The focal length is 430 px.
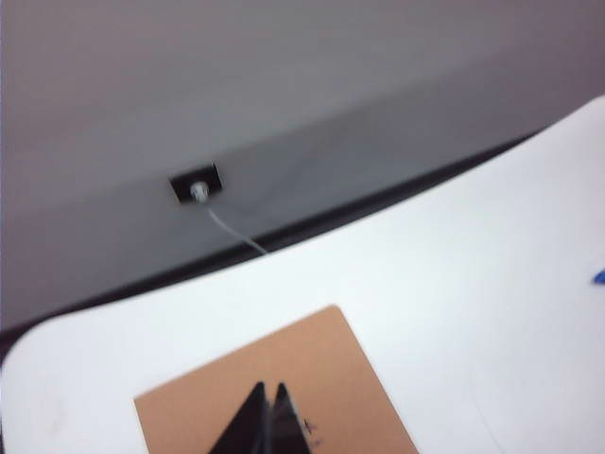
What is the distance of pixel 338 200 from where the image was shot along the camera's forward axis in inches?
44.20

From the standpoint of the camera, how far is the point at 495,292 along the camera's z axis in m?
0.388

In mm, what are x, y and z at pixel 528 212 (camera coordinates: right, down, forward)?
(217, -16, 429)

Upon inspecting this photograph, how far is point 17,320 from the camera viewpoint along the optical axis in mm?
1005

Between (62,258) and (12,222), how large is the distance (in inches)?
6.30

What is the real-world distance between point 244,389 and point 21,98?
477 mm

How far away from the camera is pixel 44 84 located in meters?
0.547

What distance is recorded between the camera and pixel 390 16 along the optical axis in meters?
0.693

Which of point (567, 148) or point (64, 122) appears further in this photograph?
point (64, 122)

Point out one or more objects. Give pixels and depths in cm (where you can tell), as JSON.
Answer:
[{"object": "notebook", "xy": [321, 359], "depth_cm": 35.9}, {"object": "pen", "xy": [600, 276]}, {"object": "wall socket", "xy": [196, 184], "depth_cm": 83.7}]

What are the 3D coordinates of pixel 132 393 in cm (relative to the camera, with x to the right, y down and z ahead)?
(-14.3, 13.3, 34.7)

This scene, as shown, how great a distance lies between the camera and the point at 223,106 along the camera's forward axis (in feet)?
2.314

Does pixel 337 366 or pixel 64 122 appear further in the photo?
pixel 64 122

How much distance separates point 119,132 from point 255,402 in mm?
668

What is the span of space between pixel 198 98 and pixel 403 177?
0.648 metres

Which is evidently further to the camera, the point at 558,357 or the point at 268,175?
the point at 268,175

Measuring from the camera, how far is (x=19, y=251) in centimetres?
79.8

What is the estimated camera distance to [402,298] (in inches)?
15.23
